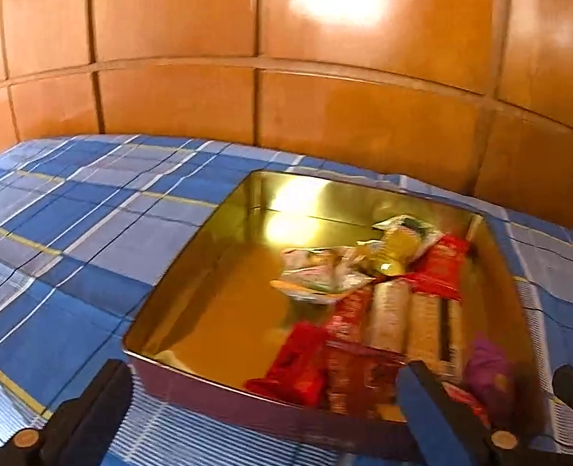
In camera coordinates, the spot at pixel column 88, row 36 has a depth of 61 centimetres.
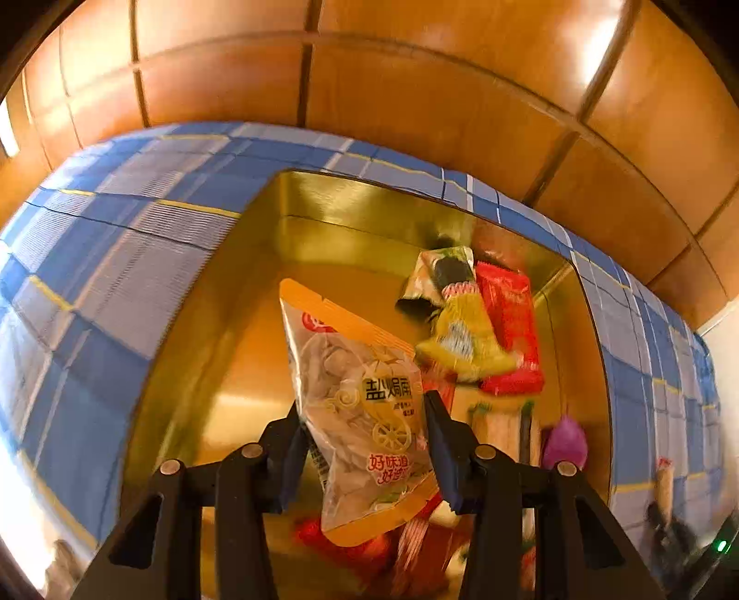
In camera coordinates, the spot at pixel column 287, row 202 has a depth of 22 centimetres.
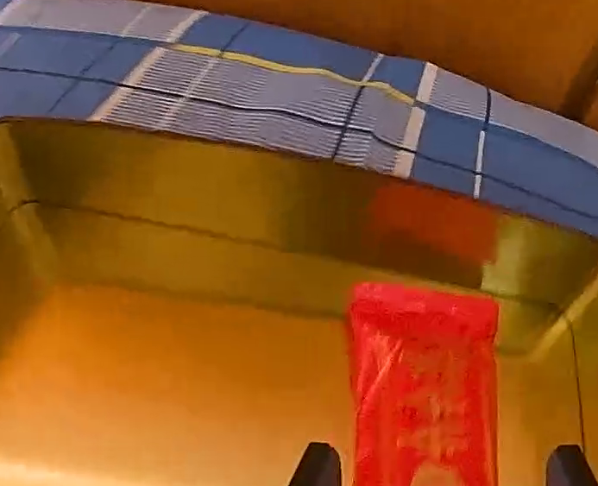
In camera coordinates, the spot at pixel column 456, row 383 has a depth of 18 centimetres.
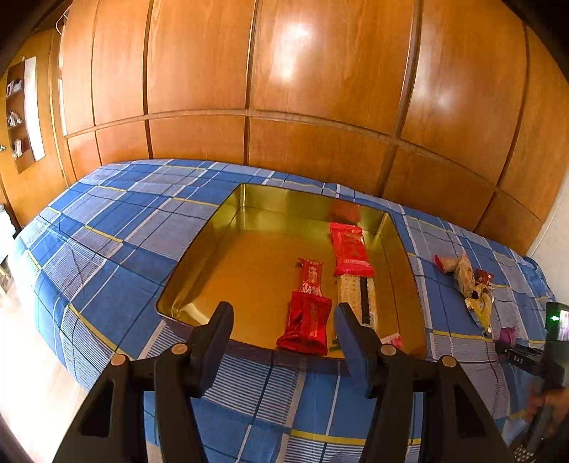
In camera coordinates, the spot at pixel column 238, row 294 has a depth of 27 centimetres.
